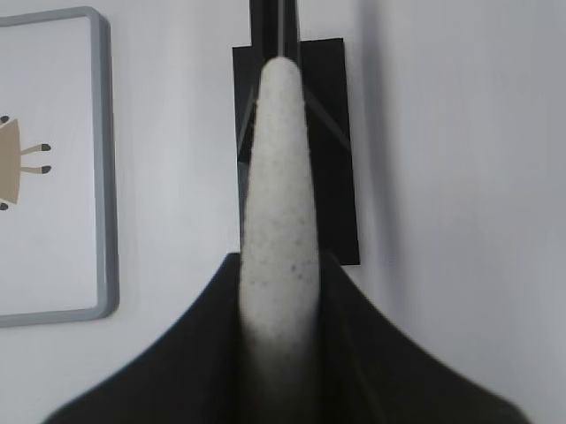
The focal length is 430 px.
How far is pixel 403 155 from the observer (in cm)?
29.3

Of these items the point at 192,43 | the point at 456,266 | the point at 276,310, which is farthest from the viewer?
the point at 192,43

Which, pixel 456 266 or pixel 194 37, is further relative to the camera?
pixel 194 37

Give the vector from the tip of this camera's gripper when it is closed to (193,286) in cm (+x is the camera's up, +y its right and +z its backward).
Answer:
(-3.6, -6.0, -17.1)

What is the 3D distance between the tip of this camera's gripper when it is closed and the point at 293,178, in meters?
0.034

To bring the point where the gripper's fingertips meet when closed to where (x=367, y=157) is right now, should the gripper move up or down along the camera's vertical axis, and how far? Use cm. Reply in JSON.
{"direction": "up", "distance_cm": 5.1}

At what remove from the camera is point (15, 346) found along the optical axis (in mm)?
295

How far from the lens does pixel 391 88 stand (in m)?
0.299

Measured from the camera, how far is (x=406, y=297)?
283 mm

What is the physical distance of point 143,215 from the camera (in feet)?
0.986

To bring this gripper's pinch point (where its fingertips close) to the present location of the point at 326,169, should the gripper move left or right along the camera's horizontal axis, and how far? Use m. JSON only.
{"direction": "right", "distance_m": 0.029}

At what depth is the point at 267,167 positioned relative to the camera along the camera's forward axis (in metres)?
0.107

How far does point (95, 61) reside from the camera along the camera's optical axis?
0.309 metres

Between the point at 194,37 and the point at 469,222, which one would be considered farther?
the point at 194,37

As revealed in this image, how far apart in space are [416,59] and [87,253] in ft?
0.851

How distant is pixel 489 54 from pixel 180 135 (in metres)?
0.219

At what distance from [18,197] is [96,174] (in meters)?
0.057

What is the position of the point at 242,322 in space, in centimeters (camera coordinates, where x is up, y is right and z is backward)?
(-2.7, -0.9, -9.2)

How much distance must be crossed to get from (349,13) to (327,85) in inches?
2.18

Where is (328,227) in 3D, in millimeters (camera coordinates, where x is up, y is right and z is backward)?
(-21, 29, -286)

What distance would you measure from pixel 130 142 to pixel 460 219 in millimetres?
231

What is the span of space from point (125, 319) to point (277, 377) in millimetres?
238

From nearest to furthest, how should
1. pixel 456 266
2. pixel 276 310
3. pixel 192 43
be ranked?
1. pixel 276 310
2. pixel 456 266
3. pixel 192 43

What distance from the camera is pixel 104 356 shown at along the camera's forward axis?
0.291 meters

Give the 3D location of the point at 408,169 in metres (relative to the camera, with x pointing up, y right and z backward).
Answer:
(0.018, 0.083, -0.292)

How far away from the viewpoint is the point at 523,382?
0.894ft
